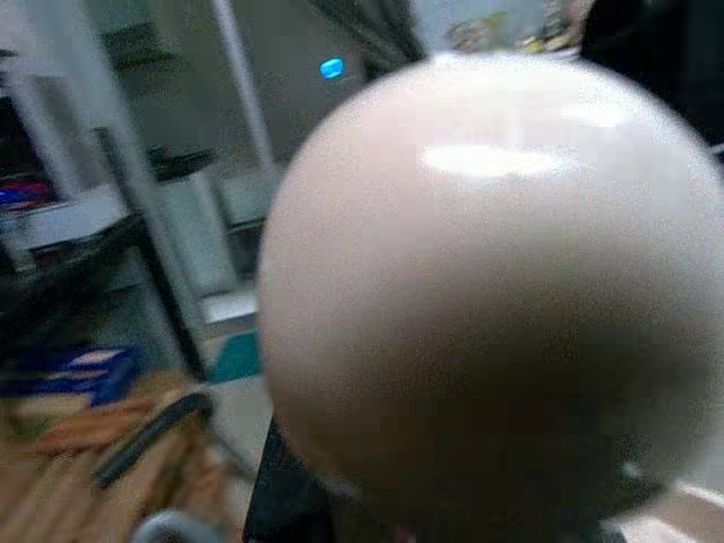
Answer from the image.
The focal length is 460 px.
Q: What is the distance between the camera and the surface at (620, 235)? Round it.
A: 7 centimetres from the camera.
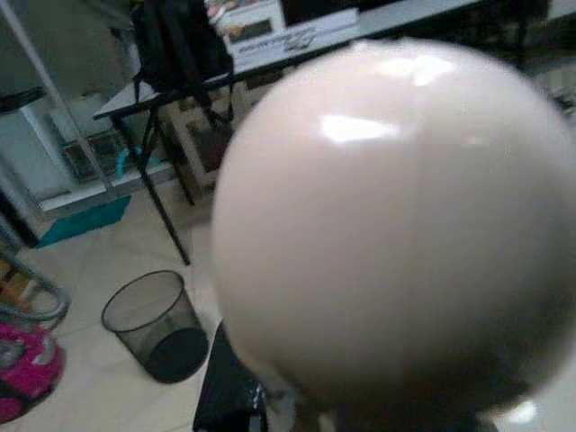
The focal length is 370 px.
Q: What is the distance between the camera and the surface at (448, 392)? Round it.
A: 6 centimetres from the camera.
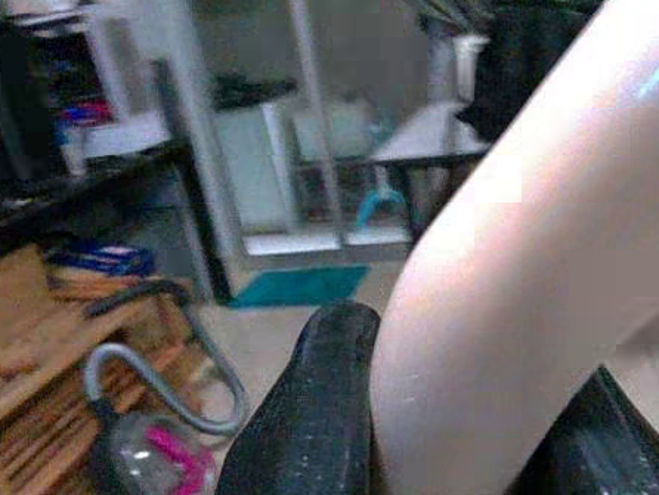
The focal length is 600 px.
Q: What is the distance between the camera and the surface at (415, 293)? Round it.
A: 6 centimetres from the camera.
